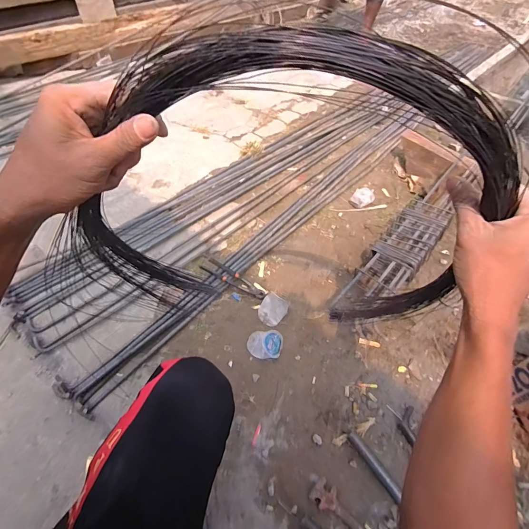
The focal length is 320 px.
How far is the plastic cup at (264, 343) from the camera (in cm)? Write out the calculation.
Edges: (246, 344), (282, 344)
Actual span ≈ 10.2 cm
Span in pixels = 282 - 246 = 36 px
Distance from the camera = focal length · actual span / span in pixels = 320 · 10.2 / 36 = 90.7 cm
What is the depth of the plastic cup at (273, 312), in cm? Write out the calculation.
Edges: (280, 297), (263, 323)
Actual span ≈ 9.5 cm
Span in pixels = √((280 - 263)² + (323 - 297)²) = 31 px
Distance from the camera = focal length · actual span / span in pixels = 320 · 9.5 / 31 = 98.1 cm
